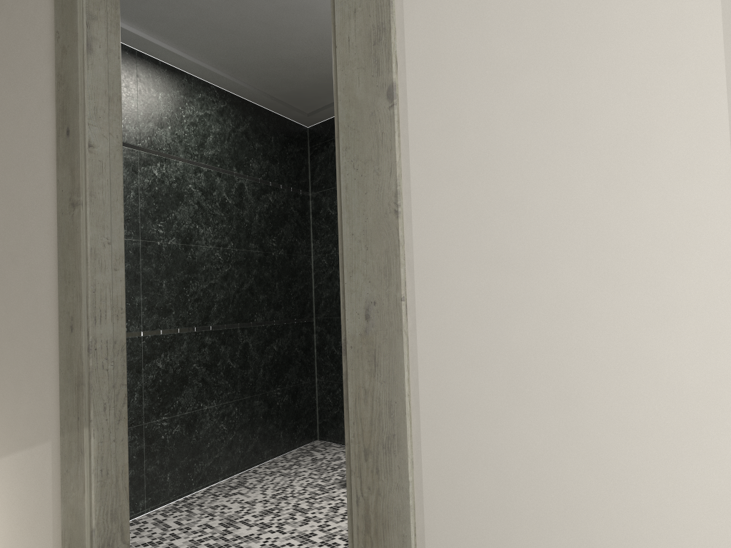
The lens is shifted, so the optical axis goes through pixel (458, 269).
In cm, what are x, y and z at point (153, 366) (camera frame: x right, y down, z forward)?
(-187, 59, 380)

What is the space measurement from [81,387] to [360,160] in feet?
4.56

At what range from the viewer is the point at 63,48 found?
2272mm

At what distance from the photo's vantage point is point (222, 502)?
12.6 feet

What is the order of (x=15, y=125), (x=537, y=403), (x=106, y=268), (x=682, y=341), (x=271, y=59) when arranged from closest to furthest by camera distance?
(x=682, y=341), (x=537, y=403), (x=106, y=268), (x=15, y=125), (x=271, y=59)

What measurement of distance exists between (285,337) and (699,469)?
427 cm

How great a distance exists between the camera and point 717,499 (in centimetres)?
132

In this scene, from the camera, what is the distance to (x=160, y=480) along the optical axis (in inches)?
150

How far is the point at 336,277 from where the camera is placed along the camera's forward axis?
5.32 m

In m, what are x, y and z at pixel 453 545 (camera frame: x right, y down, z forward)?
(-0.01, 0.66, 1.50)

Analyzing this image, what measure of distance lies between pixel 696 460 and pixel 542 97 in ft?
2.89

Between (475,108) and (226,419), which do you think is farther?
(226,419)

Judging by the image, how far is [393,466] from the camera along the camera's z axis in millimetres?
1554

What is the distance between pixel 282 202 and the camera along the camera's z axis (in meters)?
5.20

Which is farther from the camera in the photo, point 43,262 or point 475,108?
point 43,262

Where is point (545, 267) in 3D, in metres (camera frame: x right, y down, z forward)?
(0.20, 0.00, 1.45)

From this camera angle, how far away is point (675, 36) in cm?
138

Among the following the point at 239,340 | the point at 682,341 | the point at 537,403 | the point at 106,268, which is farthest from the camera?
the point at 239,340

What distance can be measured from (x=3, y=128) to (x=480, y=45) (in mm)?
2105

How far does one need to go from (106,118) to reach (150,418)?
2.15 metres

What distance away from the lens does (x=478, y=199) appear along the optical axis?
1.51 metres

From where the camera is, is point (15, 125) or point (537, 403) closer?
point (537, 403)

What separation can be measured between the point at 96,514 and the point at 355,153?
5.26 feet
